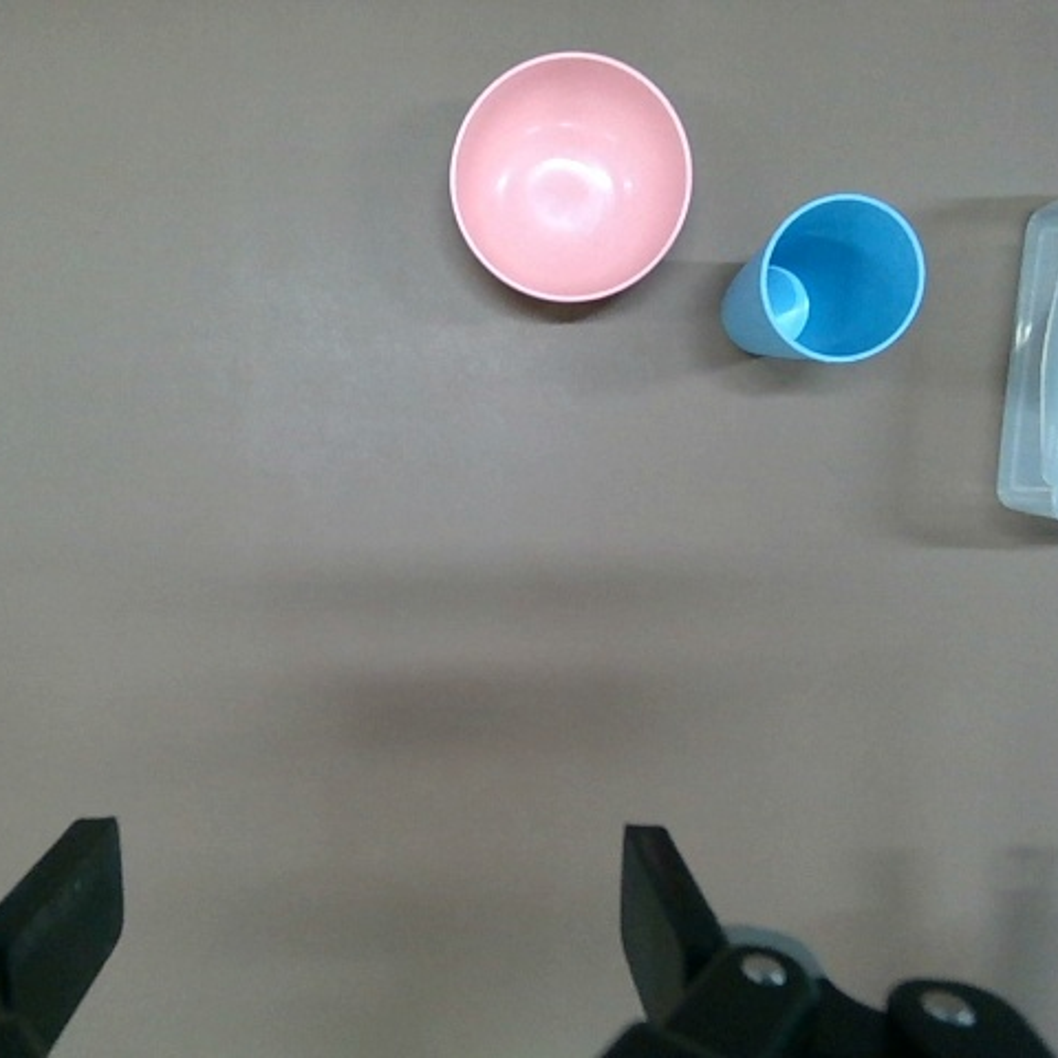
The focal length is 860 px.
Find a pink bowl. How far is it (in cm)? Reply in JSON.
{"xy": [569, 166], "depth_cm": 51.4}
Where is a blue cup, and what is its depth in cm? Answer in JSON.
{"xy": [834, 287], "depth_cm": 50.0}
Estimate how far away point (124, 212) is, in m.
0.533
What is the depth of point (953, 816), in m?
0.568
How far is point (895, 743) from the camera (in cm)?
56.3
